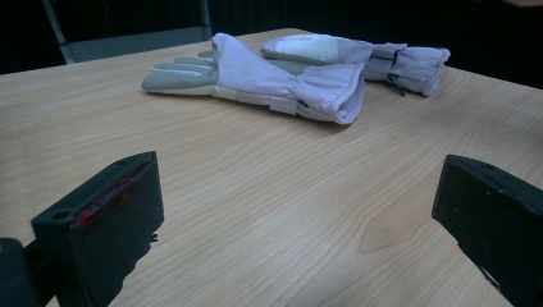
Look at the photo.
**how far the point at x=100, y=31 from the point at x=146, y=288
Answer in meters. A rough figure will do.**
~0.94 meters

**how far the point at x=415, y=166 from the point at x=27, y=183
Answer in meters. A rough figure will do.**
~0.29 meters

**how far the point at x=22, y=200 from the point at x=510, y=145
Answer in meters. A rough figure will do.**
~0.38 meters

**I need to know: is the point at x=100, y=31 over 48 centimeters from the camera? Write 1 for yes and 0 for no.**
1

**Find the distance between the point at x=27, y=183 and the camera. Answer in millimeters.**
~195 millimeters

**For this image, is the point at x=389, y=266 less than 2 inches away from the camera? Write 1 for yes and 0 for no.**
0

